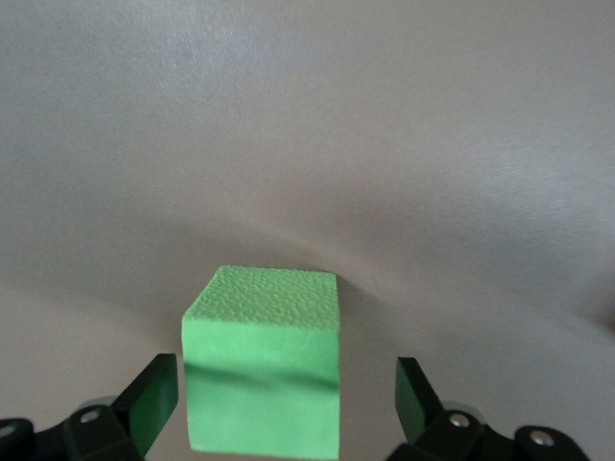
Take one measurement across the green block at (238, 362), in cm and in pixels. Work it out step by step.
Physical size ≈ 5.7 cm
Endpoints: (184, 362), (338, 362)
Size in pixels = 338 − 184 = 154 px
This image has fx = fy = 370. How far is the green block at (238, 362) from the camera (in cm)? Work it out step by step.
Distance = focal length × physical size ÷ size in pixels = 370 × 5.7 ÷ 154 = 13.7 cm
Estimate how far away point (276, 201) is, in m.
0.18
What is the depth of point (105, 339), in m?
0.21
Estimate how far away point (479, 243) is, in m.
0.18
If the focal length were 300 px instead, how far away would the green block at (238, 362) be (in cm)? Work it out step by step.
Distance = focal length × physical size ÷ size in pixels = 300 × 5.7 ÷ 154 = 11.1 cm
